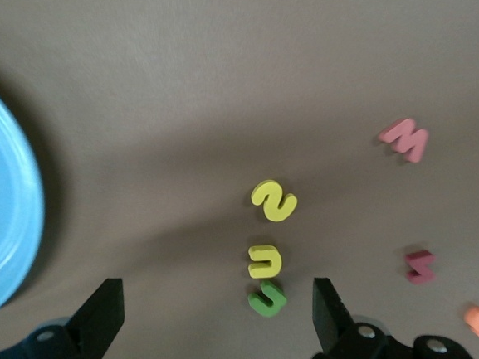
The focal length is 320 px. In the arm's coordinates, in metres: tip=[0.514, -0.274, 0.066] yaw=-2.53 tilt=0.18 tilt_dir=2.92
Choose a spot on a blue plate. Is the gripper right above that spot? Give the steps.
Blue plate: at (7, 189)
Where the gripper would land: (212, 226)
Gap right in the image ≈ -0.129 m
Gap up in the image ≈ 0.038 m
Image right, in the arm's axes = (cos(yaw), sin(yaw)) = (cos(-2.53), sin(-2.53)) = (-0.819, -0.574)
Image up, in the arm's axes = (-sin(yaw), cos(yaw)) = (0.574, -0.819)
Move = gap right · image right + gap up · image up = -0.129 · (-0.819, -0.574) + 0.038 · (0.574, -0.819) = (0.127, 0.043) m
New position = tip + move = (0.514, -0.274) + (0.127, 0.043) = (0.641, -0.231) m
Distance to move = √(0.127² + 0.043²) = 0.134 m
Lined up (within 0.02 m)? 0.134 ≥ 0.02, so no
